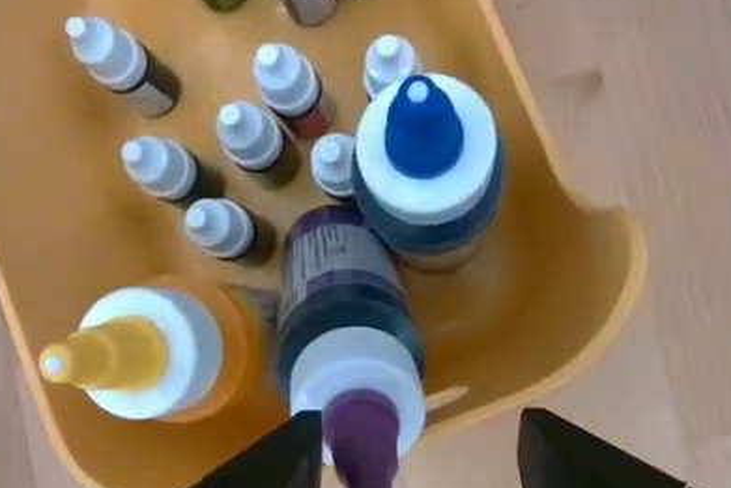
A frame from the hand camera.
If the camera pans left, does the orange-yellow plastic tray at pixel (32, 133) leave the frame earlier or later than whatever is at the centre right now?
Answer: Later.
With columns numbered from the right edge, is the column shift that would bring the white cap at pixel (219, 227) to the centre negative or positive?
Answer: Negative.
